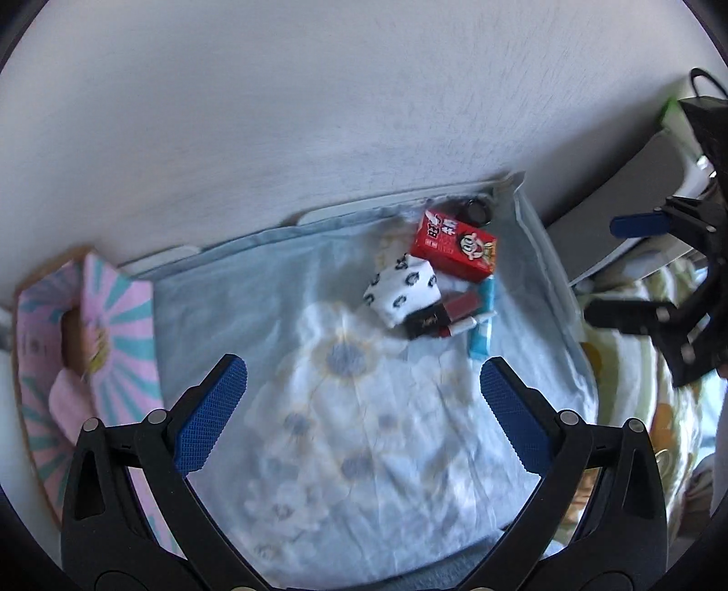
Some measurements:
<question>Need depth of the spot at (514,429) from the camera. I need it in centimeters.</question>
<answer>7.7</answer>
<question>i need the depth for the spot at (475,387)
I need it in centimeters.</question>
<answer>27.9</answer>
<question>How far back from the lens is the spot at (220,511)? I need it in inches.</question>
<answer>7.9</answer>
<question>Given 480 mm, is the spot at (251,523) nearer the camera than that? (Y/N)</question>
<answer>Y</answer>
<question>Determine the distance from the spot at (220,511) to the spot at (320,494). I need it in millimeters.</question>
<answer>115</answer>
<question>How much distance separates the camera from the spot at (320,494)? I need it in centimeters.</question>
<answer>23.0</answer>
